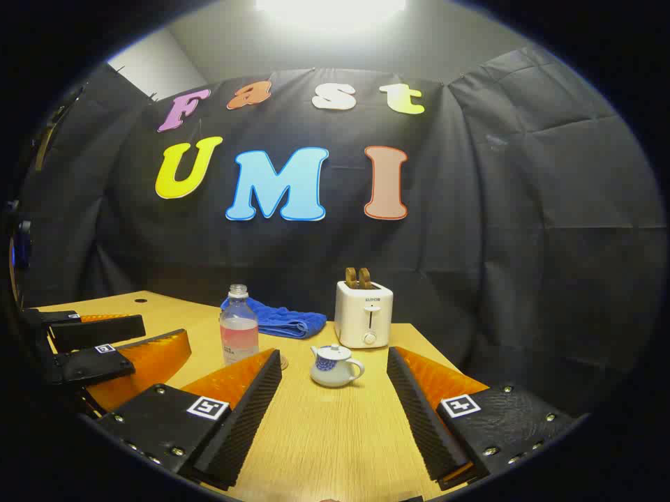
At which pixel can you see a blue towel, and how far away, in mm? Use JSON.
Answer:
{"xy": [283, 320], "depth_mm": 598}

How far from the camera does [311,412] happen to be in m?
0.245

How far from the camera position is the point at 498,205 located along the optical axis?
555 mm

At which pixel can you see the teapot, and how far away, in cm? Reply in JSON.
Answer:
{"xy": [335, 366], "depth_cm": 32.5}

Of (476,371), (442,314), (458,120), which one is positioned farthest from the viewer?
(458,120)

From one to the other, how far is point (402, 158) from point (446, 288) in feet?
1.818

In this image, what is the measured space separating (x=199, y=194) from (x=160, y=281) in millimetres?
420

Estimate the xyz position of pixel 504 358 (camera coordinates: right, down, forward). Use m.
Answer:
(0.475, 0.332, 0.423)

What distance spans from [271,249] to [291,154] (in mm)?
395

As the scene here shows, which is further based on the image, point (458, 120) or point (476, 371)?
point (458, 120)

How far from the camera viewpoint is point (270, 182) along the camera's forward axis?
2.333 ft

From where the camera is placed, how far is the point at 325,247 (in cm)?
71.7

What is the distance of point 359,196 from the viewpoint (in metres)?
0.736

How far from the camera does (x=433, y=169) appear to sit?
755 millimetres

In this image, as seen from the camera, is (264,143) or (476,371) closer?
(476,371)

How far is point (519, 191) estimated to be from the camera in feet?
1.647

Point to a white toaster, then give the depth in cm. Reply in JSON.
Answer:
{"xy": [363, 314], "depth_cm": 48.8}

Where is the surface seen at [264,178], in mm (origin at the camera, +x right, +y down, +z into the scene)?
(-240, -286, 712)

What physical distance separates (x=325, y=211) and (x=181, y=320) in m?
0.601

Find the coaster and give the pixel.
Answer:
[284,362]

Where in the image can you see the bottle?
(239,331)

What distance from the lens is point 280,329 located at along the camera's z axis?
55.2 cm
